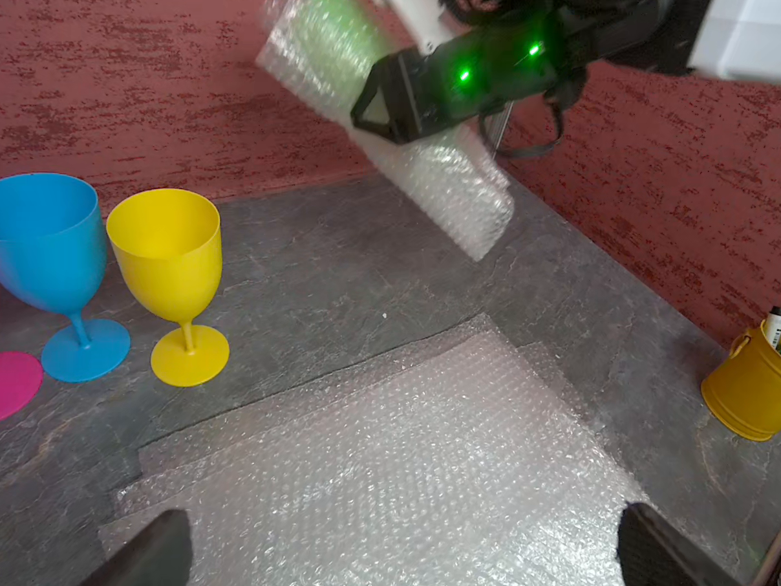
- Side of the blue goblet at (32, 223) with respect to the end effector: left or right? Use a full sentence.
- The lateral correction needed for the blue goblet at (32, 223) is to the left.
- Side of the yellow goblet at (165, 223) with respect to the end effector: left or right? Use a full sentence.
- The lateral correction needed for the yellow goblet at (165, 223) is to the left.
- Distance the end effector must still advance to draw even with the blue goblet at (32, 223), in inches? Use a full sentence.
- The along-axis distance from the fingertips to the blue goblet at (32, 223) works out to 11.3 inches.
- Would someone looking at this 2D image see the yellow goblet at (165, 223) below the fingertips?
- No.
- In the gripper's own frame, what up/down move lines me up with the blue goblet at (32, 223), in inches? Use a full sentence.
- The TCP, moving up or down in the gripper frame to center on the blue goblet at (32, 223), needs to go 1.5 inches down.
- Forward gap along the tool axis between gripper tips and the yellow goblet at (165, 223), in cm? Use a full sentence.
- The approach-axis offset between the TCP and the yellow goblet at (165, 223) is 30.9 centimeters.
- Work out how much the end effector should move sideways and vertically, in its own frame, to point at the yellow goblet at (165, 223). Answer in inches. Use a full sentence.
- The in-plane displacement from the gripper axis to the yellow goblet at (165, 223) amounts to 8.4 inches left and 1.8 inches down.
